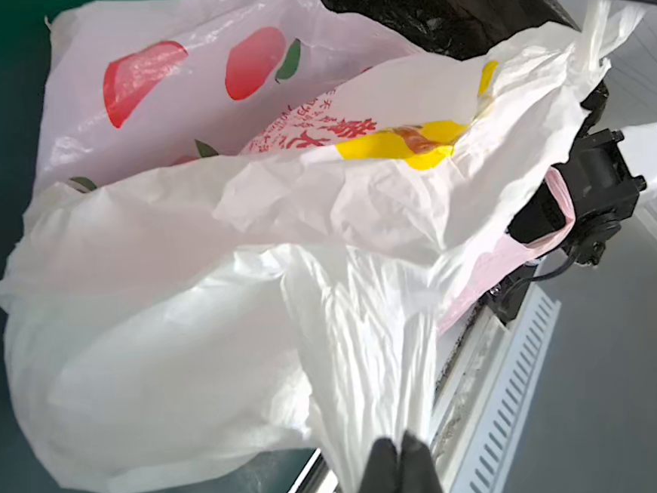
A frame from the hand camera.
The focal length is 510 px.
What's the camera depth reading for the spot at pixel (394, 417)? In inches, please.

5.1

How far is the spot at pixel (478, 11) from where the picture was taken? In inches, please.

18.8

From the camera's point of view, how much farther is the spot at pixel (16, 113) than the spot at pixel (386, 432)? In inches, please.

8.8

Tell me if the spot at pixel (67, 131) is nearer to the camera than 30 inches.

Yes

